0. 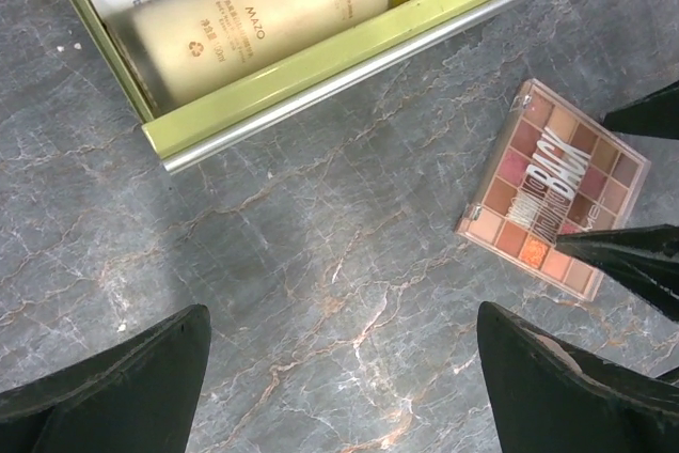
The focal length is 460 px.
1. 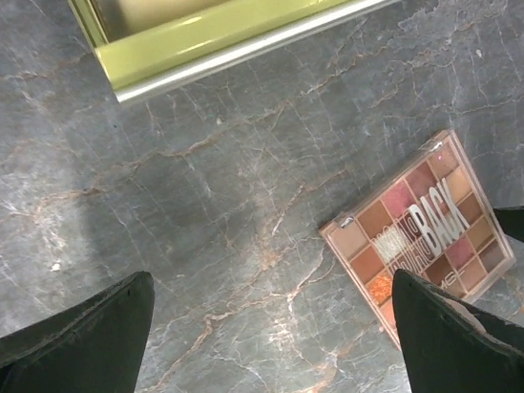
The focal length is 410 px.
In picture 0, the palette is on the right.
